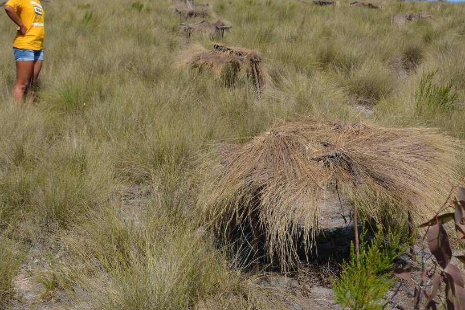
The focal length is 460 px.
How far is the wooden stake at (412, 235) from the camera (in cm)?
261.3
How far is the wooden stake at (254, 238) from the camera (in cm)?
265.4
